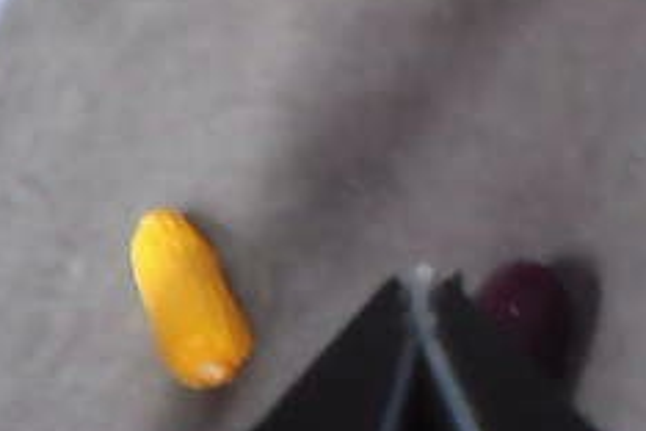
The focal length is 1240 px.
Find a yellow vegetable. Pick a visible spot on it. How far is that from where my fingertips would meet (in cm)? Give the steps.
Where the fingertips would meet: pixel (429, 305), depth ≈ 13.4 cm
Yellow vegetable: pixel (197, 319), depth ≈ 66.1 cm
Ahead = object depth - fingertip depth = 66.1 - 13.4 = 52.7 cm
Right of the fingertips ≈ -12.4 cm
Down from the fingertips ≈ 10.9 cm
Distance = √(ahead² + right² + down²) = √(52.7² + (-12.4)² + 10.9²) = 55.2 cm
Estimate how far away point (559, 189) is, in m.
0.60
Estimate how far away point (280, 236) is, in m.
0.70
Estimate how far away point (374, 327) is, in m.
0.12
